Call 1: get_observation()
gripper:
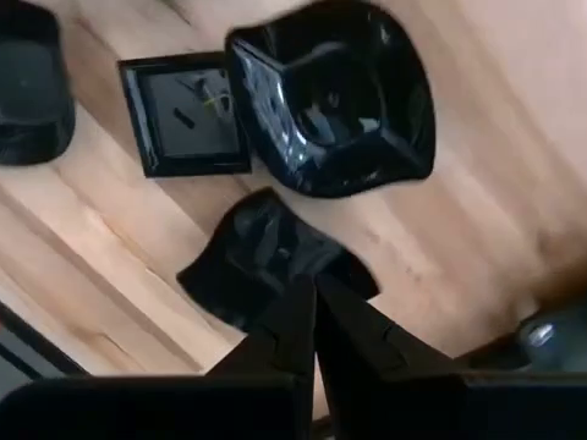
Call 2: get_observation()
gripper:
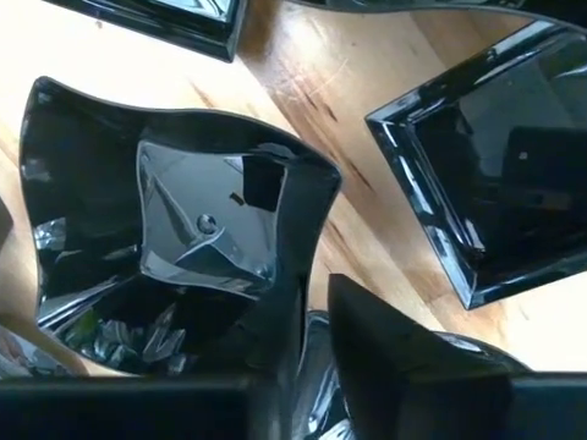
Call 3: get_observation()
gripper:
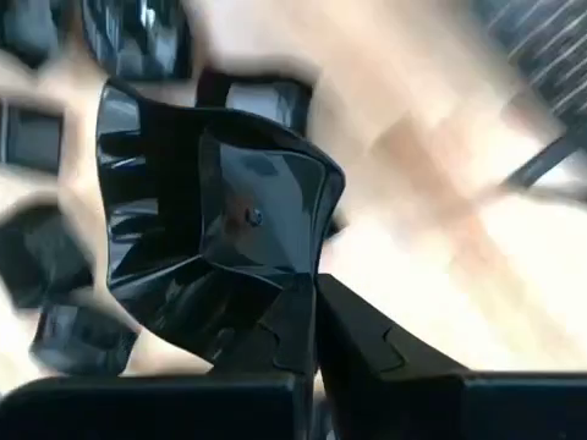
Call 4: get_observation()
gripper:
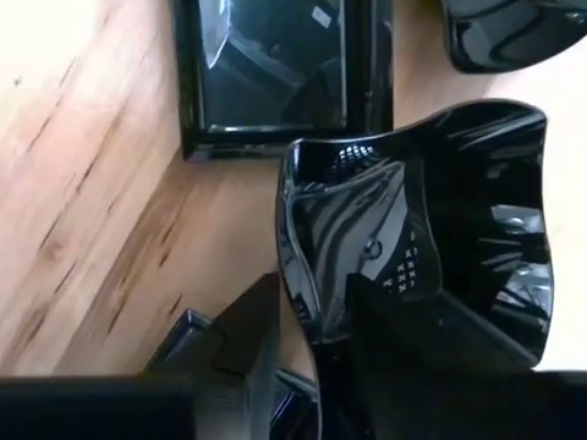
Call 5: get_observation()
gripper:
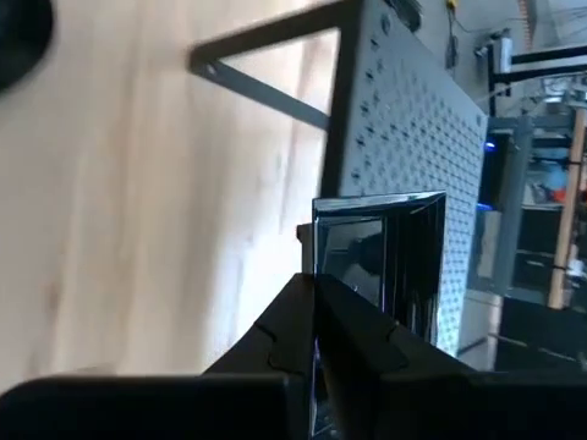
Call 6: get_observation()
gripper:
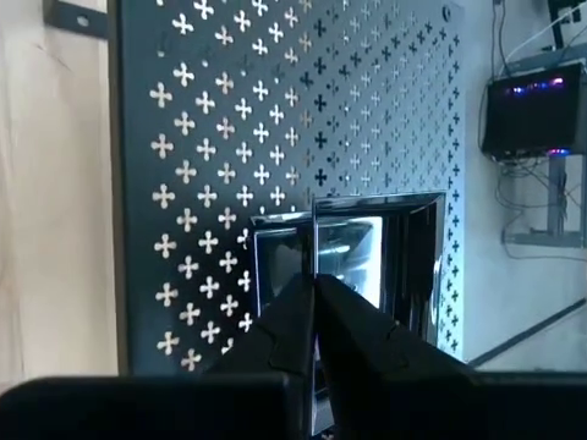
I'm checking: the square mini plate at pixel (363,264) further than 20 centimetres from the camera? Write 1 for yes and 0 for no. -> 0
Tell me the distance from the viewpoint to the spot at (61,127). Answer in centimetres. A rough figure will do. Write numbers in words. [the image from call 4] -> Ten centimetres.
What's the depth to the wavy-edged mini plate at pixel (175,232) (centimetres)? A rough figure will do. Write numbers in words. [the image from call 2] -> Twelve centimetres.
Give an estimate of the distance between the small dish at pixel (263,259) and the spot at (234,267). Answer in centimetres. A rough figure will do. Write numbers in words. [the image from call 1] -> Two centimetres.
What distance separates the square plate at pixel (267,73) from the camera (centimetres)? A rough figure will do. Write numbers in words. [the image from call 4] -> Eleven centimetres.
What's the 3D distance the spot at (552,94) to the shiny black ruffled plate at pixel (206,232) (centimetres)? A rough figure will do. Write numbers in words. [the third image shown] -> Thirty centimetres.
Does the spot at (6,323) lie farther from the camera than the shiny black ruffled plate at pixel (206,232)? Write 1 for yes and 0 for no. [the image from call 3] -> 1
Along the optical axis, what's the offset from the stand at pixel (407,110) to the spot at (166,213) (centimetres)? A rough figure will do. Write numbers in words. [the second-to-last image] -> Five centimetres.
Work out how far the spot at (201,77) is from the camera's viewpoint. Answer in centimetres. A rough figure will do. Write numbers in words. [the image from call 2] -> Twelve centimetres.
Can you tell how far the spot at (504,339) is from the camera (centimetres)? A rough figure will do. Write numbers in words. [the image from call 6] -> Two hundred seventy-two centimetres.
